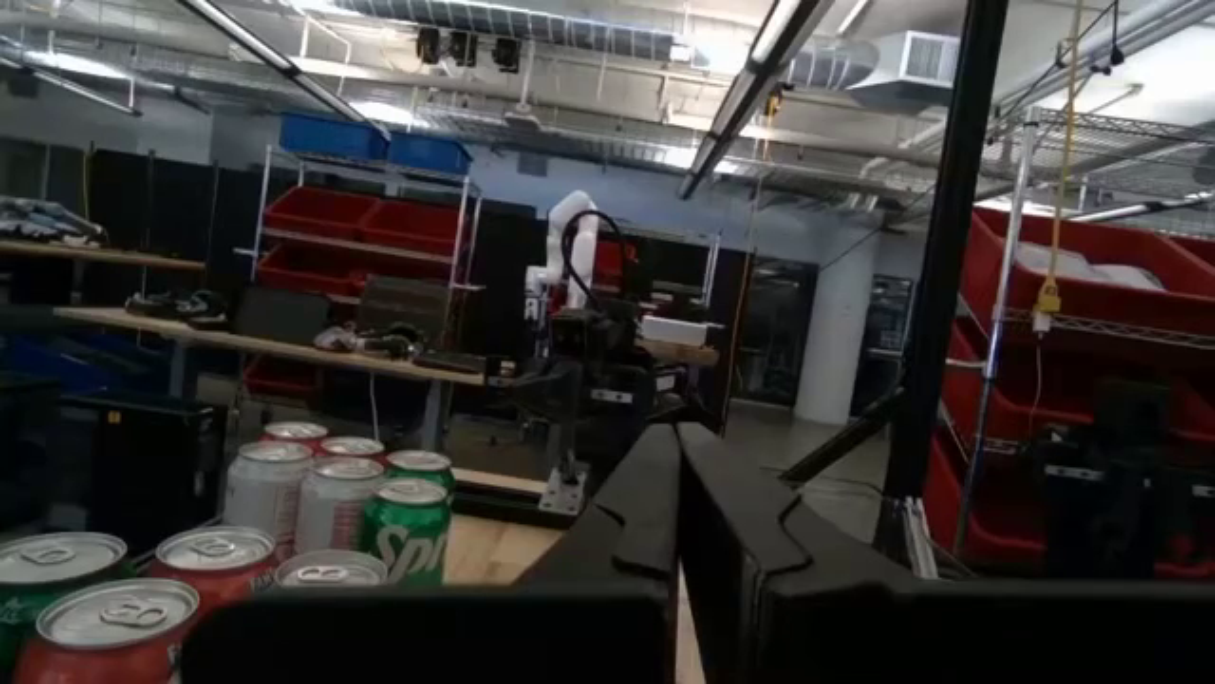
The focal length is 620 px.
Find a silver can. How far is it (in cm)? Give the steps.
Position in the image: (272, 464)
Opposite edges: (226, 488), (297, 503)
Apparent span = sqrt((297 - 226)**2 + (503 - 488)**2) = 73 px
Real span ~ 5.6 cm
Depth = focal length * real span / apparent span = 620 * 5.6 / 73 = 47.6 cm
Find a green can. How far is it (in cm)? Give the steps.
Position in the image: (407, 513)
Opposite edges: (364, 526), (447, 537)
Apparent span = sqrt((447 - 364)**2 + (537 - 526)**2) = 84 px
Real span ~ 6.0 cm
Depth = focal length * real span / apparent span = 620 * 6.0 / 84 = 44.3 cm
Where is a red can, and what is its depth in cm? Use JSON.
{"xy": [116, 626], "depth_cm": 25.3}
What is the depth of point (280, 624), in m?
0.035
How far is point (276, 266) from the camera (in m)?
3.502
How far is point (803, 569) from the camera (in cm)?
5.9
